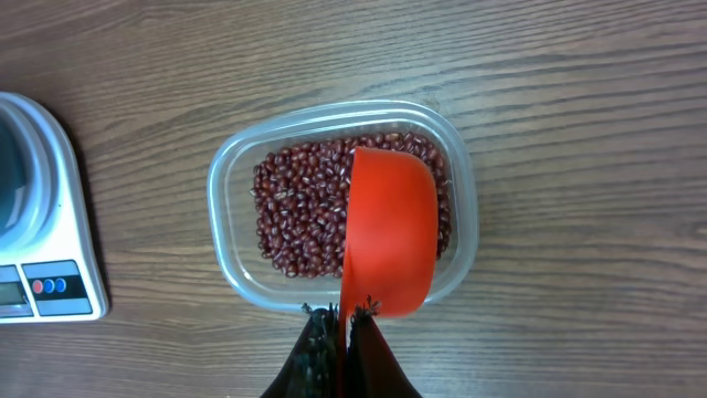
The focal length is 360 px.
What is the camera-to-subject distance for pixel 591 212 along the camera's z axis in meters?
0.241

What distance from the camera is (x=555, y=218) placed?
0.808ft

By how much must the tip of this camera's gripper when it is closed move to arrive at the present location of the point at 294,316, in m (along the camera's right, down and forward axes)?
(-0.047, 0.065, 0.206)

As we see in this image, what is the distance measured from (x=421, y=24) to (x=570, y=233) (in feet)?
0.589

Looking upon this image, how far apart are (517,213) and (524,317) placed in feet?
0.249

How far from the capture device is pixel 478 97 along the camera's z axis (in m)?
0.250

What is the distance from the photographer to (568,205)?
0.799ft

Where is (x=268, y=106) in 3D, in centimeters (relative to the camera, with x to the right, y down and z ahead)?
(-6.6, -7.3, 28.8)

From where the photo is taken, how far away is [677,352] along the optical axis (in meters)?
0.237

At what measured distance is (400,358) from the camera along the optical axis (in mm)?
283

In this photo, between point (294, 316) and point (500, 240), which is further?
point (294, 316)

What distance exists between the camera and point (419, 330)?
27.7cm

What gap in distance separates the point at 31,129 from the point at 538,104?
1.331 feet

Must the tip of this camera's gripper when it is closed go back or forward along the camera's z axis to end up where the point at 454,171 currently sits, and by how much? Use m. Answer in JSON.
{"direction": "forward", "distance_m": 0.096}

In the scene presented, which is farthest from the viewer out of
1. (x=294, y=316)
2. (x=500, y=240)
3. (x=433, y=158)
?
(x=294, y=316)

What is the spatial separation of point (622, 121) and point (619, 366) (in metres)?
0.168

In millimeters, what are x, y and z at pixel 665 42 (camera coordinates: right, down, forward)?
(196, -96, 222)

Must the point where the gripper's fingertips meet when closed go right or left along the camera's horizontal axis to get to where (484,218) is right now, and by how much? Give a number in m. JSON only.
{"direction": "right", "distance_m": 0.096}

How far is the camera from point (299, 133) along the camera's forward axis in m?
0.213

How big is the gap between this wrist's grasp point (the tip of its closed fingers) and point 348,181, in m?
0.147

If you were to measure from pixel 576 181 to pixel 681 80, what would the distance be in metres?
0.084

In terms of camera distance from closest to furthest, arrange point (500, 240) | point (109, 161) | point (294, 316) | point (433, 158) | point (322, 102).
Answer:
1. point (433, 158)
2. point (500, 240)
3. point (322, 102)
4. point (294, 316)
5. point (109, 161)

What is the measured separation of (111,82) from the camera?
0.321 m

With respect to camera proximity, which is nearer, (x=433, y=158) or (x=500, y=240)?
(x=433, y=158)

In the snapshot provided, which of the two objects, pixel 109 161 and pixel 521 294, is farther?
pixel 109 161

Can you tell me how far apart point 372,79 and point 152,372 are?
1.111 ft

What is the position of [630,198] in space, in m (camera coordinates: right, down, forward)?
(0.184, 0.001, 0.234)
